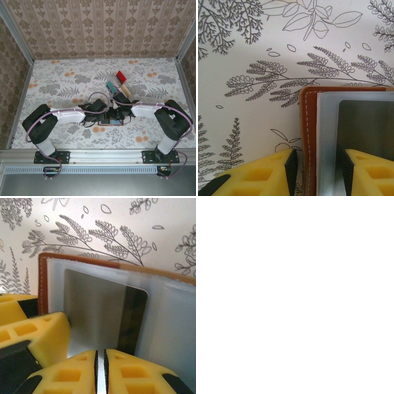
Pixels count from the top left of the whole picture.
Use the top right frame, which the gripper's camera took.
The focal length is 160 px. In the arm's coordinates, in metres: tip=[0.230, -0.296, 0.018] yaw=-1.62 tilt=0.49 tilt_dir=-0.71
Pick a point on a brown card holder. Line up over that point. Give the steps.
Brown card holder: pixel (308, 123)
Spot straight below the gripper: (320, 156)
Gap right in the image: about -0.008 m
Gap up in the image: about 0.022 m
Image right, in the arm's axes = (cos(yaw), sin(yaw)) = (cos(-1.62), sin(-1.62)) = (-0.049, -0.999)
Image up, in the arm's axes = (-sin(yaw), cos(yaw)) = (0.999, -0.049)
Move = gap right * image right + gap up * image up = -0.008 * (-0.049, -0.999) + 0.022 * (0.999, -0.049) = (0.022, 0.007) m
Target = tip + move = (0.230, -0.296) + (0.022, 0.007) = (0.252, -0.289) m
Length of the move = sqrt(0.022^2 + 0.007^2) = 0.023 m
Lined up already (within 0.02 m)? 0.023 >= 0.02, so no
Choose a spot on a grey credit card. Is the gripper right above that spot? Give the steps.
Grey credit card: pixel (369, 123)
Spot straight below the gripper: (320, 156)
Gap right in the image: about 0.029 m
Gap up in the image: about 0.018 m
Image right, in the arm's axes = (cos(yaw), sin(yaw)) = (cos(-1.62), sin(-1.62)) = (-0.049, -0.999)
Image up, in the arm's axes = (-sin(yaw), cos(yaw)) = (0.999, -0.049)
Move = gap right * image right + gap up * image up = 0.029 * (-0.049, -0.999) + 0.018 * (0.999, -0.049) = (0.017, -0.030) m
Target = tip + move = (0.230, -0.296) + (0.017, -0.030) = (0.247, -0.326) m
Length of the move = sqrt(0.017^2 + (-0.030)^2) = 0.034 m
Lined up (within 0.02 m)? 0.034 >= 0.02, so no
